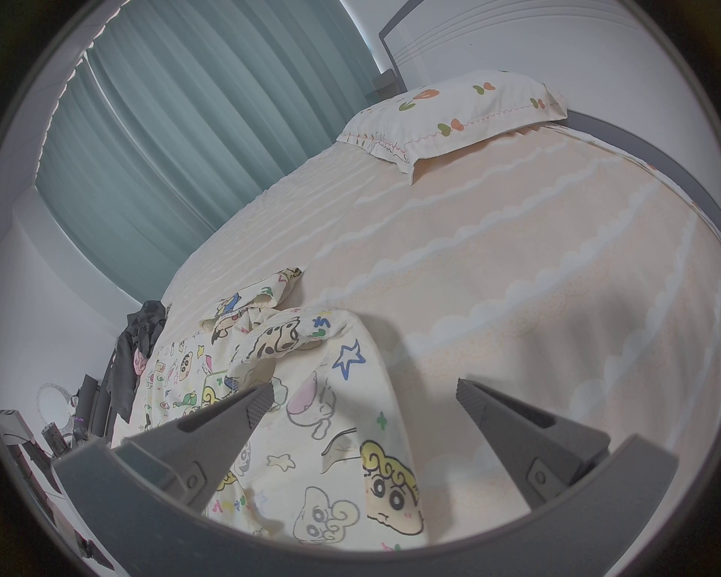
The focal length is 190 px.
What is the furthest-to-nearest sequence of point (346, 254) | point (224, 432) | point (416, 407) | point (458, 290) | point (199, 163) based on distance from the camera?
1. point (199, 163)
2. point (346, 254)
3. point (458, 290)
4. point (416, 407)
5. point (224, 432)

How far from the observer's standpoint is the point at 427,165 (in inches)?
10.42

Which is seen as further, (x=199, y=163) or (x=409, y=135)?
(x=199, y=163)

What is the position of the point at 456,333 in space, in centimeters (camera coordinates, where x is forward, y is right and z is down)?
(11.6, 6.2, 2.9)

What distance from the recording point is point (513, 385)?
0.272 feet

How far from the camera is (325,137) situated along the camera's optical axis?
1.097 metres

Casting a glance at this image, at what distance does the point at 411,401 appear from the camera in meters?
0.104

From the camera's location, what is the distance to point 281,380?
0.147m

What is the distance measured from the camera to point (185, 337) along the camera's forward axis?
30.0 centimetres

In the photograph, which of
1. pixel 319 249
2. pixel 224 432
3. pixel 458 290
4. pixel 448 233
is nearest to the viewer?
pixel 224 432

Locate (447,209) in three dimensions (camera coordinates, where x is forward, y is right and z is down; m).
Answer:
(0.190, 0.094, -0.085)

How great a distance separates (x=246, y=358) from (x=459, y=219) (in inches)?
8.66

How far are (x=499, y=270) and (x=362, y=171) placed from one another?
0.350m

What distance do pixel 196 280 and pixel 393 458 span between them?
2.595 feet

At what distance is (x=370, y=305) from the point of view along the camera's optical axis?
16.0cm

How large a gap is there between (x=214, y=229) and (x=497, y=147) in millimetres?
1838

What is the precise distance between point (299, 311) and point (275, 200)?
0.610 metres

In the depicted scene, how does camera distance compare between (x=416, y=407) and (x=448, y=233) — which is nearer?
(x=416, y=407)

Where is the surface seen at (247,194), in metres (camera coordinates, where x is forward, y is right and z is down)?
(1.233, -0.843, -0.701)

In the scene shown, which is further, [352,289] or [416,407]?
[352,289]

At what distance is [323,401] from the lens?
0.103 meters

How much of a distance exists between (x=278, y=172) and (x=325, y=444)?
1.531 metres

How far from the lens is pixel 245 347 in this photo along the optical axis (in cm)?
12.8
